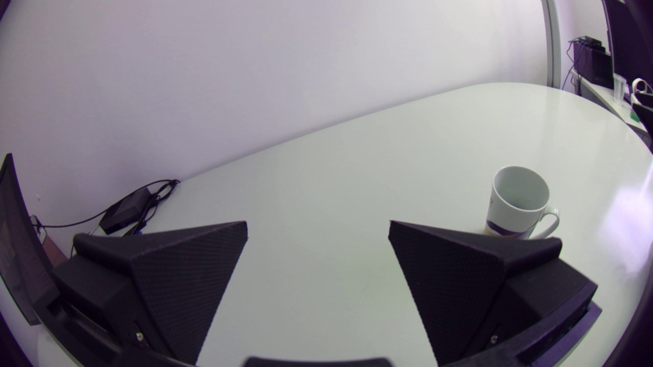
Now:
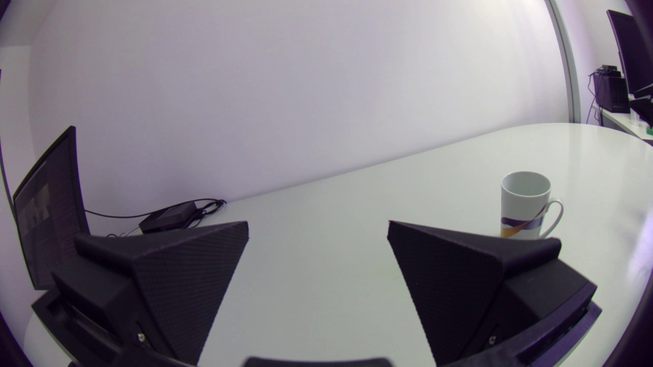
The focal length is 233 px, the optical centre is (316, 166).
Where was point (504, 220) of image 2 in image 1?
[495, 224]
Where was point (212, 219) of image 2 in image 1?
[168, 205]
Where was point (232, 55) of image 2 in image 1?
[167, 18]
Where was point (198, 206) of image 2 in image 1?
[152, 191]
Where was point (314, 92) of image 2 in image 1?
[262, 49]
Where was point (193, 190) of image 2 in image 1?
[144, 174]
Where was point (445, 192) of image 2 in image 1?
[420, 165]
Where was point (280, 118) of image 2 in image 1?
[225, 82]
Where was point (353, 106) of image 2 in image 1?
[309, 61]
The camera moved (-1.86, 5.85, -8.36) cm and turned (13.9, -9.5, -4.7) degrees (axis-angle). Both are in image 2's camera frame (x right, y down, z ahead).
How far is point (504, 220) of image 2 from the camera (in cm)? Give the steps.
In image 1: (495, 224)
Lens distortion: too large to triangulate
Estimated depth ≈ 23.2 cm
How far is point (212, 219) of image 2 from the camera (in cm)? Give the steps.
In image 1: (168, 205)
Lens distortion: too large to triangulate
Estimated depth ≈ 71.0 cm
